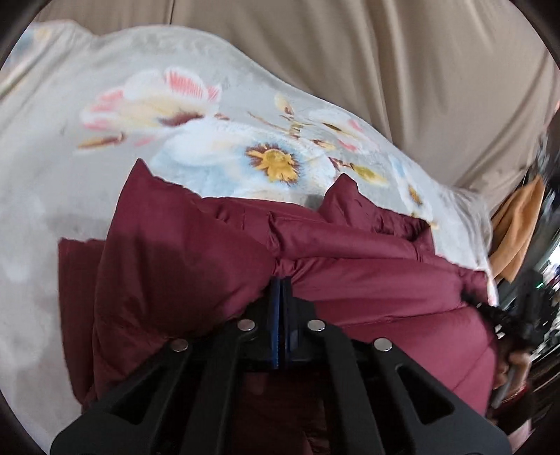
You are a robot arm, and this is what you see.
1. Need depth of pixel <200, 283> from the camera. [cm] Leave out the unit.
10.0
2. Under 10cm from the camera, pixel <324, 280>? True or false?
false
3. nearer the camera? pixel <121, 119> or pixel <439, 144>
pixel <121, 119>
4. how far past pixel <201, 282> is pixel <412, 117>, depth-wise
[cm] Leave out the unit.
31.9
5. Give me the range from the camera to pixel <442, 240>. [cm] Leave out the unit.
39.1
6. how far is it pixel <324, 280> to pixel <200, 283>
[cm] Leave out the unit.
8.0
